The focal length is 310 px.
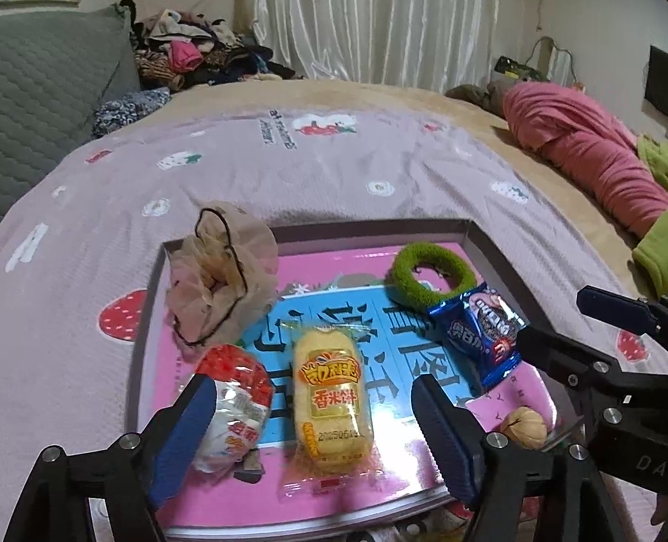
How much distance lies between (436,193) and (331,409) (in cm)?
31.1

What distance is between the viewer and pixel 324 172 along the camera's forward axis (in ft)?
1.264

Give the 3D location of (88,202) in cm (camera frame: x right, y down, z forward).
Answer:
(-34.1, -10.6, 32.2)

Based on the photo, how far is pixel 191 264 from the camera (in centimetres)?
21.0

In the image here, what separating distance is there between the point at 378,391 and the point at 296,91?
1049mm

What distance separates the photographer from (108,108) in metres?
0.713

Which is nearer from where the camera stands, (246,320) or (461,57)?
(246,320)

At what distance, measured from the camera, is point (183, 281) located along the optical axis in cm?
20.4

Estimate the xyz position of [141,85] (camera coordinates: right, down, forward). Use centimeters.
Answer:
(-90.1, -92.9, 105.7)

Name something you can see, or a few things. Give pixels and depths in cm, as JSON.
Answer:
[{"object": "pink strawberry-print blanket", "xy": [371, 156], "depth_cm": 44.2}]

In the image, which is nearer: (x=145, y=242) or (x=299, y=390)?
(x=299, y=390)

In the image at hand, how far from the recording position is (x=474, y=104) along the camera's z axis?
1285 mm

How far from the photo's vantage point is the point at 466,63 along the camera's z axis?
2.158 m

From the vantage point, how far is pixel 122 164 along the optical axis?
1.347ft

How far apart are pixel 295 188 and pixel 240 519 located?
32.6 cm

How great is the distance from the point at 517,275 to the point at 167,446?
278mm

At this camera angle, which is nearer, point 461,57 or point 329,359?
point 329,359

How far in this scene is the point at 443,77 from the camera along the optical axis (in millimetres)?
2218
